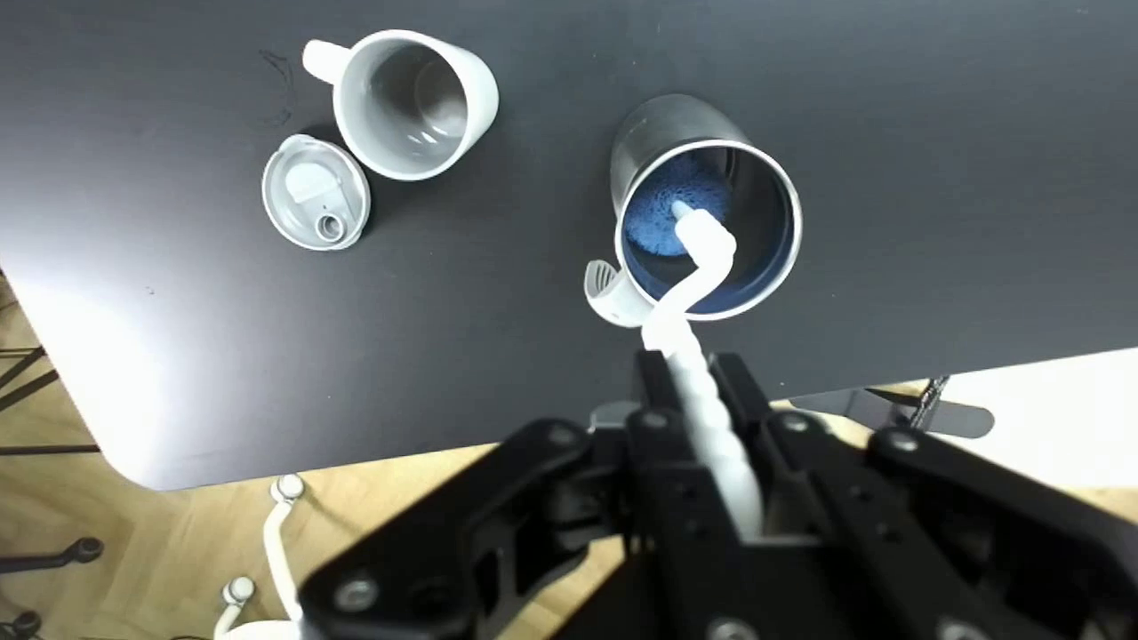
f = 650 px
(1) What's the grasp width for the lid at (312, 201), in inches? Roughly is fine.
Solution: 4 inches.
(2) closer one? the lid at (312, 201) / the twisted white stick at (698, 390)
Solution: The twisted white stick.
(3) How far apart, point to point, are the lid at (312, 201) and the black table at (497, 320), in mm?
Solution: 181 millimetres.
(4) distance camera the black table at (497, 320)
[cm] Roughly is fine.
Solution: 58 centimetres.
